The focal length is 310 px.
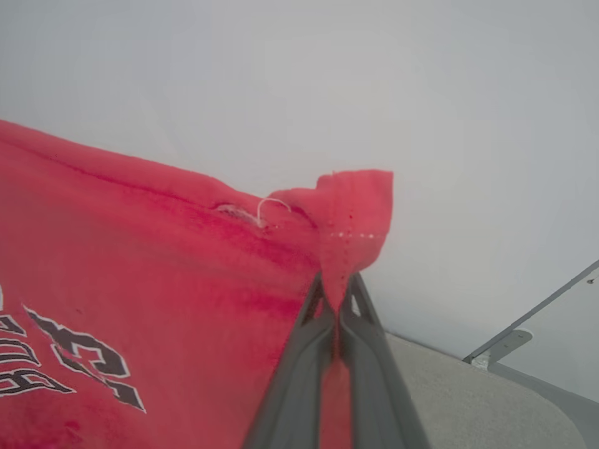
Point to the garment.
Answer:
[118,249]

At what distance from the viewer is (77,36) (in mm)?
418

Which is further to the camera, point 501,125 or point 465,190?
point 465,190

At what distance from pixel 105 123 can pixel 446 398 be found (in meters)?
0.644

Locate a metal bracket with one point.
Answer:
(500, 345)

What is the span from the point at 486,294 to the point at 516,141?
11.10 inches

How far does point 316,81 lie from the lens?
1.146 ft

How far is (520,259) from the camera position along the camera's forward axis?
0.415 metres

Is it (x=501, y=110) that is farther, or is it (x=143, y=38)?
(x=143, y=38)

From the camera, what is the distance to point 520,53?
0.260 meters

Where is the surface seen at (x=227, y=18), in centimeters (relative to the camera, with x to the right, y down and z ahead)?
(-7.7, -22.1, 33.6)

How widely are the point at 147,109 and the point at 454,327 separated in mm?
634

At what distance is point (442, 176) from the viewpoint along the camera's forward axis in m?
0.374

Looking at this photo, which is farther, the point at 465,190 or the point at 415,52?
the point at 465,190

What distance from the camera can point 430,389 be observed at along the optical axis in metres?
0.385

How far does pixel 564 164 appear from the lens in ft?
1.010

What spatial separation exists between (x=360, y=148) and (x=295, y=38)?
143mm

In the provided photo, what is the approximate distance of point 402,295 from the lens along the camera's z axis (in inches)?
22.11

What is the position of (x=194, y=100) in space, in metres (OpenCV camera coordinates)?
(-0.138, -0.165, 0.424)
